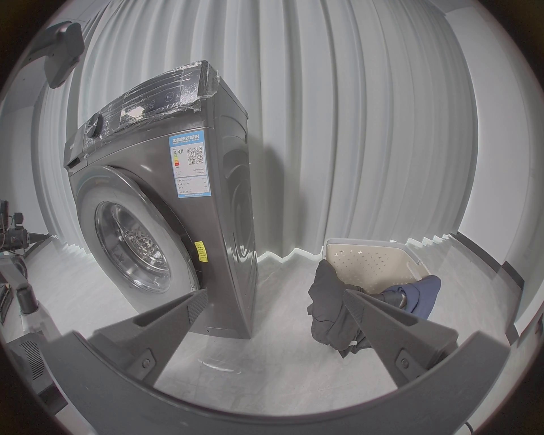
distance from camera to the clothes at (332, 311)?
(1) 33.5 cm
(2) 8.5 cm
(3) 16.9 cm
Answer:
1
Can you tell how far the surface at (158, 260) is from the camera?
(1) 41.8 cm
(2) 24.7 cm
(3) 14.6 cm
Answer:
1
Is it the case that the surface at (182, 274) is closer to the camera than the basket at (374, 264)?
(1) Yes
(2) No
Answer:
1
